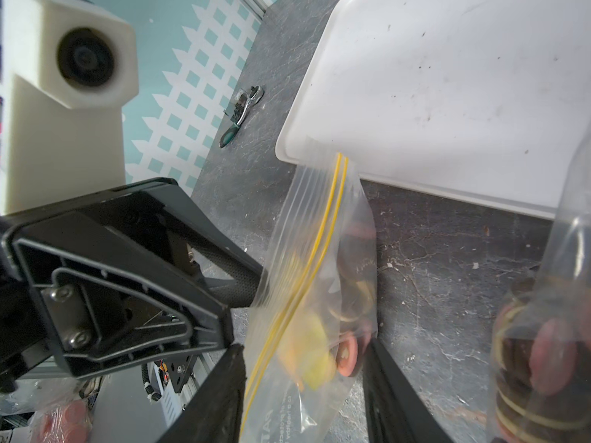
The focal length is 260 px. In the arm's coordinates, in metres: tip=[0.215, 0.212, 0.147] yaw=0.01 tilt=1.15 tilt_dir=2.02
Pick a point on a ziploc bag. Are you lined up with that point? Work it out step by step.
Ziploc bag: at (579, 346)
Going straight down, the gripper lands at: (434, 369)
Offset right in the image ≈ 0.076 m
Offset up in the image ≈ 0.006 m
Image right, in the arm's axes = (cos(yaw), sin(yaw)) = (cos(0.01), sin(0.01)) = (1.000, 0.010)
Image up, in the arm's axes = (-sin(yaw), cos(yaw)) = (-0.010, 1.000)
Move = offset right × image right + offset up × image up = 0.076 × (1.000, 0.010) + 0.006 × (-0.010, 1.000) = (0.076, 0.007) m
Target = tip + move = (0.215, 0.212) + (0.076, 0.007) = (0.291, 0.219) m
Length of the move = √(0.076² + 0.007²) = 0.076 m
Lined up (within 0.02 m)? 0.076 ≥ 0.02, so no
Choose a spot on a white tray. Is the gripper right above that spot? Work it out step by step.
White tray: at (450, 89)
Going straight down, the gripper lands at: (434, 369)
Offset right in the image ≈ 0.068 m
Offset up in the image ≈ 0.209 m
Image right, in the arm's axes = (cos(yaw), sin(yaw)) = (cos(0.01), sin(0.01)) = (1.000, 0.010)
Image up, in the arm's axes = (-sin(yaw), cos(yaw)) = (-0.010, 1.000)
Move = offset right × image right + offset up × image up = 0.068 × (1.000, 0.010) + 0.209 × (-0.010, 1.000) = (0.066, 0.210) m
Target = tip + move = (0.215, 0.212) + (0.066, 0.210) = (0.281, 0.422) m
Length of the move = √(0.066² + 0.210²) = 0.220 m
Lined up (within 0.02 m)? 0.220 ≥ 0.02, so no
